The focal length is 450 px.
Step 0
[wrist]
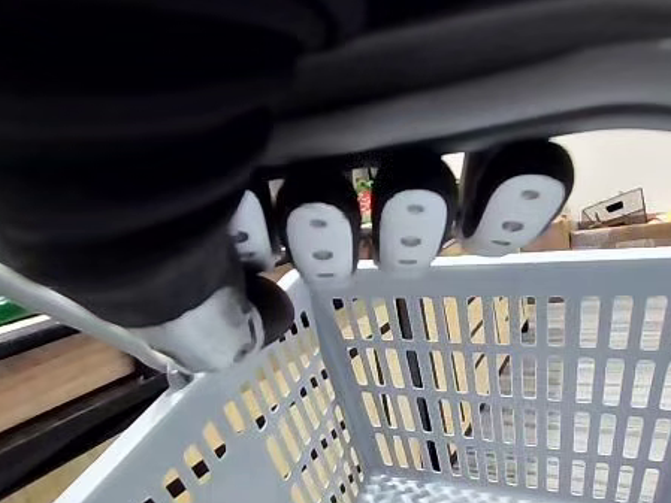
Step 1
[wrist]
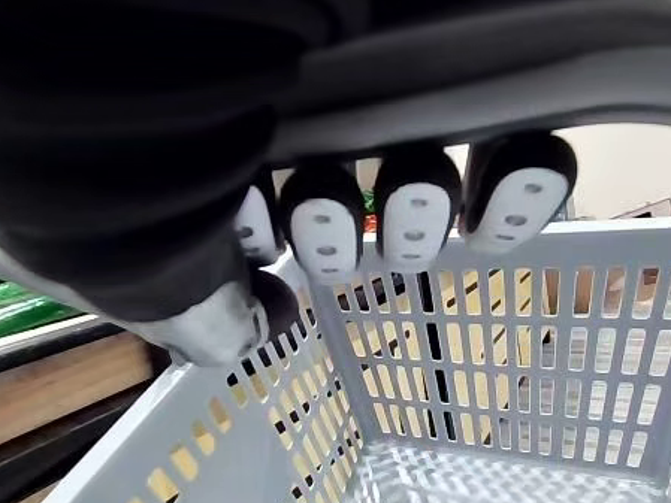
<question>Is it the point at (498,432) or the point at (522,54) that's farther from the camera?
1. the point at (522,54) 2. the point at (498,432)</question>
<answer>2</answer>
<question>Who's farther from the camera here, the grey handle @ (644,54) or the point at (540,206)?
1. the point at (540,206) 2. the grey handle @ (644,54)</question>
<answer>1</answer>
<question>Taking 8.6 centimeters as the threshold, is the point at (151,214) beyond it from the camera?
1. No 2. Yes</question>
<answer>1</answer>
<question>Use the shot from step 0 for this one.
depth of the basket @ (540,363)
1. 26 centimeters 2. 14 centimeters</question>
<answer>1</answer>
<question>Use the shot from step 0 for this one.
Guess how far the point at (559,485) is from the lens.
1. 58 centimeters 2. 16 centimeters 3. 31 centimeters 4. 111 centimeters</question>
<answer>3</answer>
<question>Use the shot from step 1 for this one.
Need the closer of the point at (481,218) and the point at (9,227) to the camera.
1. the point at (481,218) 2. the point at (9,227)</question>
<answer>2</answer>
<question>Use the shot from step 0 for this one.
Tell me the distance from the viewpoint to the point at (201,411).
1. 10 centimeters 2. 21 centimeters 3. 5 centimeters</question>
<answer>2</answer>
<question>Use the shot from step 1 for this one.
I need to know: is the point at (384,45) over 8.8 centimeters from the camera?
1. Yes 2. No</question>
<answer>2</answer>
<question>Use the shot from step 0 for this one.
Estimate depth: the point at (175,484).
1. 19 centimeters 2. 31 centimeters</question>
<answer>1</answer>
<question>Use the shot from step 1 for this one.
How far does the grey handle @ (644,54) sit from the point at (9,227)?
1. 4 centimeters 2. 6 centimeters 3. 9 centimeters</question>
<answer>3</answer>
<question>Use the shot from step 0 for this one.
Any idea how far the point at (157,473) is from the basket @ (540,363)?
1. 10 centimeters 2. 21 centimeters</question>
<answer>2</answer>
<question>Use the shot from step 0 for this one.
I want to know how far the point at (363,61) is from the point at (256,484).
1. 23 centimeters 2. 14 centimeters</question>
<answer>1</answer>
